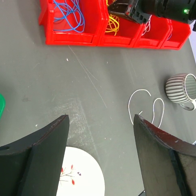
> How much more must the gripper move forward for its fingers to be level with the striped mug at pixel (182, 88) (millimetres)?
Still 259 millimetres.
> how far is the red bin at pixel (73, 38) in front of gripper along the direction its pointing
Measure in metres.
Close to 0.229 metres.
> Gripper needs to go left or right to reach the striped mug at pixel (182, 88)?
My answer: right.
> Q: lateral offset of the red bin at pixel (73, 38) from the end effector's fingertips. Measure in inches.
About 2.3 inches left.
